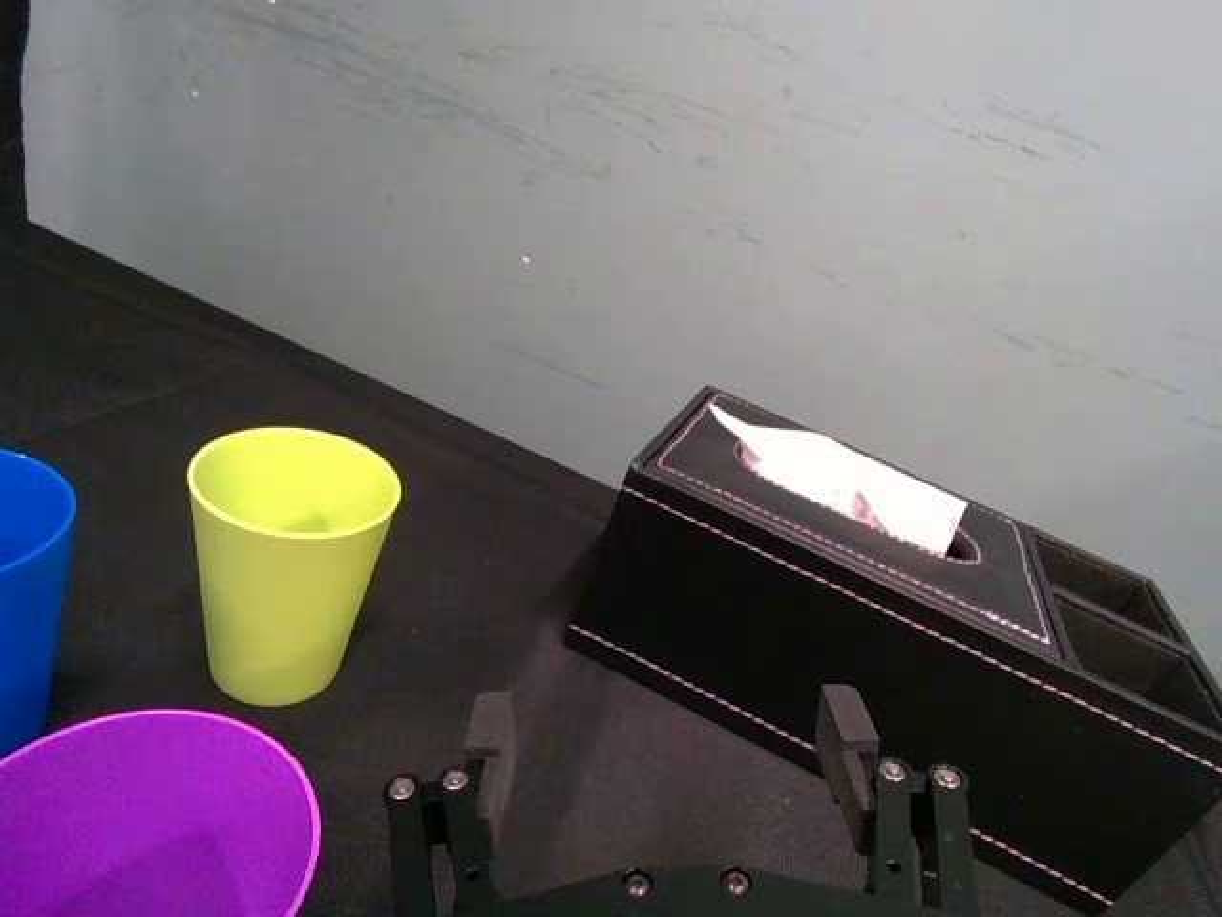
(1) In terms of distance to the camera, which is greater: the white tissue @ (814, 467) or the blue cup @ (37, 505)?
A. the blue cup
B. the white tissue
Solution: B
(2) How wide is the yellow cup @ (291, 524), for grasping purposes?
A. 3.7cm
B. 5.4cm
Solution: B
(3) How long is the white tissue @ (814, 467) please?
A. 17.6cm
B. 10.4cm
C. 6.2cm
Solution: B
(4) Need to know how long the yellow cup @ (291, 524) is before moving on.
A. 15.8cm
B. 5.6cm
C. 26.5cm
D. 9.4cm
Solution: D
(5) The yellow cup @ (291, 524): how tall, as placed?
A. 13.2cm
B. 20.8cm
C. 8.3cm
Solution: C
